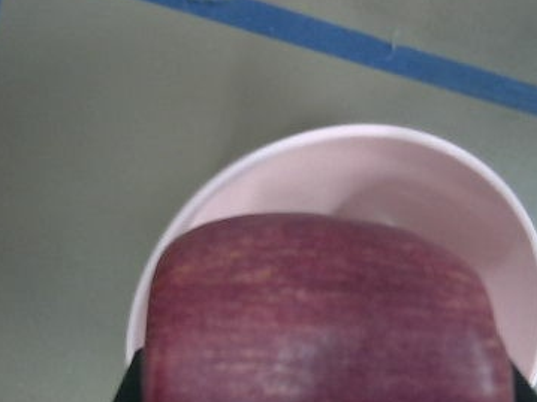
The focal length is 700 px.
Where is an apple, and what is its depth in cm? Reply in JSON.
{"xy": [329, 398], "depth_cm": 12.0}
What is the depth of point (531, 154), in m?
0.250
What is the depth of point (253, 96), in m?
0.224
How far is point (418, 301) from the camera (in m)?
0.130
